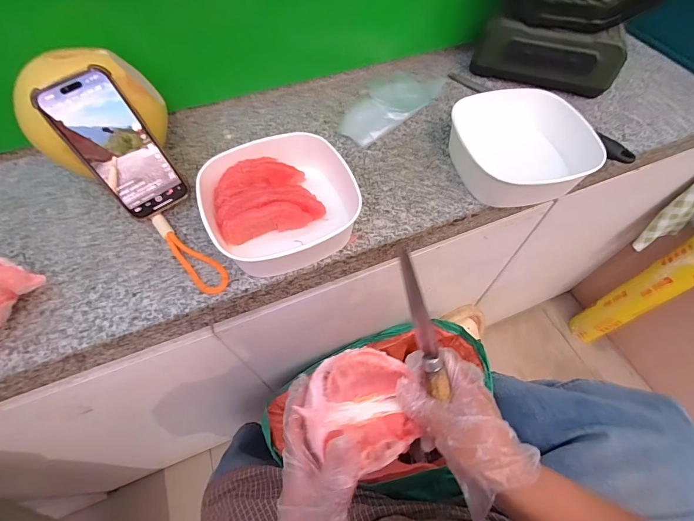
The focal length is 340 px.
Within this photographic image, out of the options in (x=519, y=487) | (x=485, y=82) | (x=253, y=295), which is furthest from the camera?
(x=485, y=82)

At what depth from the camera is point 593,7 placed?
1.507ft

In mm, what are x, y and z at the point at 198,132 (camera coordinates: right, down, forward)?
(-216, -186, 490)

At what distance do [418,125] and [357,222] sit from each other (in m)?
0.202

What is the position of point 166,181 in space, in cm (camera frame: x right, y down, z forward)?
(-20.9, -9.1, 39.1)

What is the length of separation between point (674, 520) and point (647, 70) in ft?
2.192

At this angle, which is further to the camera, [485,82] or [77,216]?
[485,82]

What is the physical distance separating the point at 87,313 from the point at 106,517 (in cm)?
84.1

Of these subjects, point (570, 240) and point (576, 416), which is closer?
point (576, 416)

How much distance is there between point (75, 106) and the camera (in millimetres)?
325

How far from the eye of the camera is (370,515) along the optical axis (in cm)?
44.9

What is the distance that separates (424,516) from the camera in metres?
0.444

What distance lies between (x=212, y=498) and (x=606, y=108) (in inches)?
33.82

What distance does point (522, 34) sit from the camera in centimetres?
49.9

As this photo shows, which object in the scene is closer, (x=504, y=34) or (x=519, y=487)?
(x=519, y=487)

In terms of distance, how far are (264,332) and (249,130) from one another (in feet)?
0.985

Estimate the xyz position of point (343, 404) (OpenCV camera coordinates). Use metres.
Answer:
(-0.003, 0.129, 0.303)

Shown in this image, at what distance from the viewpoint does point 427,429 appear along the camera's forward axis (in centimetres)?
30.1

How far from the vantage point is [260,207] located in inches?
14.19

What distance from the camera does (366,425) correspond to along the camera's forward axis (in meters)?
0.304

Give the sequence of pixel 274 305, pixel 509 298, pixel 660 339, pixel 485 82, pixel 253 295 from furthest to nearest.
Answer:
pixel 509 298 → pixel 660 339 → pixel 485 82 → pixel 274 305 → pixel 253 295

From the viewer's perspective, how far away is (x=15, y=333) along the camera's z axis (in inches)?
13.23

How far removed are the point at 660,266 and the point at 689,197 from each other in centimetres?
20.1
